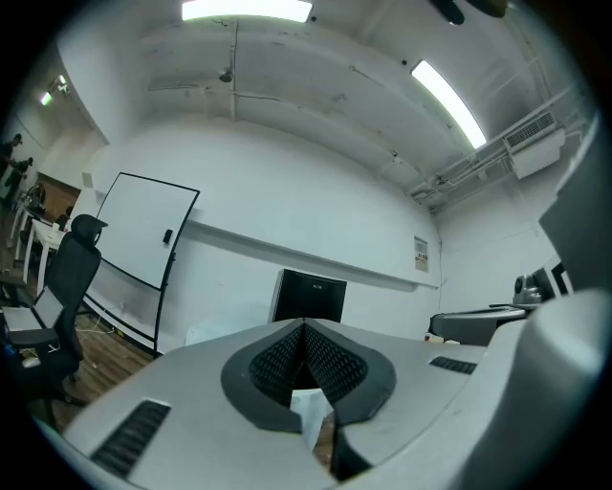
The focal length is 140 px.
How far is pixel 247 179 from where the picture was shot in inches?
53.95

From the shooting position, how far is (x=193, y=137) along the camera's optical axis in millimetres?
1283

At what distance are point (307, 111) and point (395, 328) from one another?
3.035m

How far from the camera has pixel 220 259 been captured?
127.2 centimetres

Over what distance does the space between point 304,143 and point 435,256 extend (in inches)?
115.28

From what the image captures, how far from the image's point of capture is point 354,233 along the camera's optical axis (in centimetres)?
161.2

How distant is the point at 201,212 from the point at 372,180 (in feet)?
7.387

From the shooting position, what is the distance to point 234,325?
3.028 ft

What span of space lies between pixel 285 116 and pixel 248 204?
4.291 ft

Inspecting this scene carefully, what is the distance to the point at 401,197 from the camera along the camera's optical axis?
2104 mm

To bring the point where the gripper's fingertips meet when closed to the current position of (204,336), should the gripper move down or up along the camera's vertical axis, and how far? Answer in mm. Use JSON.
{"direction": "down", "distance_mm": 449}

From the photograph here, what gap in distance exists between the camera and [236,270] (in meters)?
1.298

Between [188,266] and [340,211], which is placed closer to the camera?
[188,266]

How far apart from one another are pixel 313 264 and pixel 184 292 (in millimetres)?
1328

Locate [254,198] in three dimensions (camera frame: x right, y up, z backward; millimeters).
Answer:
(-492, 467, -1352)

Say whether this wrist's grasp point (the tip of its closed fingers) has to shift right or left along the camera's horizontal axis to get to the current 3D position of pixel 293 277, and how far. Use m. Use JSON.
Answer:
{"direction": "left", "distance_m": 0.071}

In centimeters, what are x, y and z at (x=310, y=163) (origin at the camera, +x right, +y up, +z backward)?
(7.4, 103.6, -166.5)

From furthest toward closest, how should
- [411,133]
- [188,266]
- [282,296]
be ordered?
[411,133] → [188,266] → [282,296]

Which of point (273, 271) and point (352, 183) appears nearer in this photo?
point (273, 271)

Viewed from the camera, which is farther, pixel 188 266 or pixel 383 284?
pixel 383 284

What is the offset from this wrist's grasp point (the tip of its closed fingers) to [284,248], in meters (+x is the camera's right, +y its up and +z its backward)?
(-0.199, 0.025, -1.256)

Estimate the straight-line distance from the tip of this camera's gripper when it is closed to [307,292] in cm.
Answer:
71.6

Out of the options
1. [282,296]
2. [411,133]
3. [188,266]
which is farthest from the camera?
[411,133]

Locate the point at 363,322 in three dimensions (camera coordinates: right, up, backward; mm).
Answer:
(719, -940, -1548)

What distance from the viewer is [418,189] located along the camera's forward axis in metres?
2.016

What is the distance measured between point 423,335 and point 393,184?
8.675ft

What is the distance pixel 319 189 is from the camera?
5.281ft
